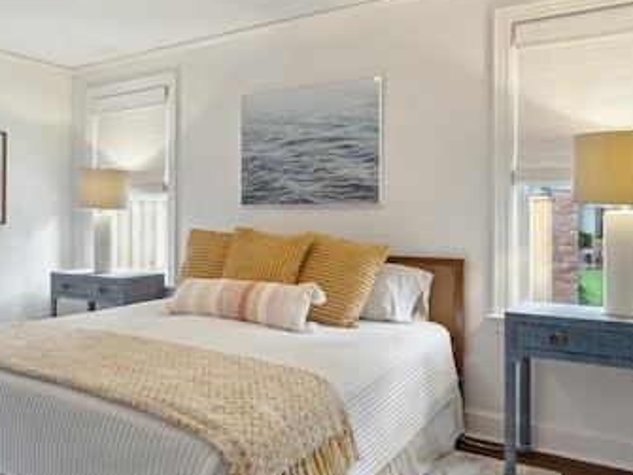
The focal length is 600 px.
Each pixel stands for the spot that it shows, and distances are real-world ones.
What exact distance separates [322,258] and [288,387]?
4.34 ft

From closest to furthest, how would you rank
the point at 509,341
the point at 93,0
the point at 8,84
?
1. the point at 509,341
2. the point at 93,0
3. the point at 8,84

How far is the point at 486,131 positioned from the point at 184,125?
2.16 m

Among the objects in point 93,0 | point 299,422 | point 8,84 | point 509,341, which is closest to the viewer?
point 299,422

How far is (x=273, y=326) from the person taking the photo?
2.87m

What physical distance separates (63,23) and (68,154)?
1.45m

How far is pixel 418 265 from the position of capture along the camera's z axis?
11.1 feet

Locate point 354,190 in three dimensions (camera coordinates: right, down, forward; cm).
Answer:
(21, -29, 365)

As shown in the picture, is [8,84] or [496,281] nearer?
[496,281]

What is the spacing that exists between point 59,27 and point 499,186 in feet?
9.70

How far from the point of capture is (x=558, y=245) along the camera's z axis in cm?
323

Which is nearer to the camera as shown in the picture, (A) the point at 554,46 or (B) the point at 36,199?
(A) the point at 554,46

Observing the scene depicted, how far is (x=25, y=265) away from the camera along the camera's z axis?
4574 millimetres

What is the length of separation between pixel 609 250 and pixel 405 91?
1385mm

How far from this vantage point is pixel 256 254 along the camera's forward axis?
3.35 meters

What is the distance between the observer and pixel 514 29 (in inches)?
125

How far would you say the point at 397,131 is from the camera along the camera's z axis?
139 inches

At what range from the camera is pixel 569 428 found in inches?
123

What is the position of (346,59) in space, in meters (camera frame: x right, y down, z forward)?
(0.17, -1.09, 3.65)

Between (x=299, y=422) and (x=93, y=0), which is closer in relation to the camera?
(x=299, y=422)

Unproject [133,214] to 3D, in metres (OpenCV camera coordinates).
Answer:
(-1.50, -0.19, 4.71)

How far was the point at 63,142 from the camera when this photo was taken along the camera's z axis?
4831 millimetres

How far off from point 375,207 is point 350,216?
170mm
